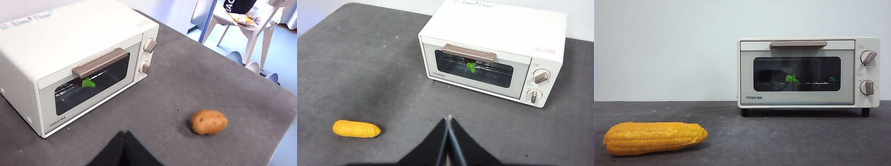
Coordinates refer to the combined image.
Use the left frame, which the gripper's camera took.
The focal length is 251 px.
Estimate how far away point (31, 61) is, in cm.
47.1
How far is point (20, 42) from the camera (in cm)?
51.0
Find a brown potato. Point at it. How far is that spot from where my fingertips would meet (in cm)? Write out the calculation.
Where the fingertips would meet: at (125, 149), depth ≈ 12.3 cm
Brown potato: at (209, 122), depth ≈ 62.0 cm
Forward = object depth − fingertip depth = 62.0 − 12.3 = 49.7 cm
Right of the fingertips ≈ 20.9 cm
Down from the fingertips ≈ 5.2 cm
Total distance = √(forward² + right² + down²) = √(49.7² + 20.9² + 5.2²) = 54.2 cm
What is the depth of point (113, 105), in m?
0.695
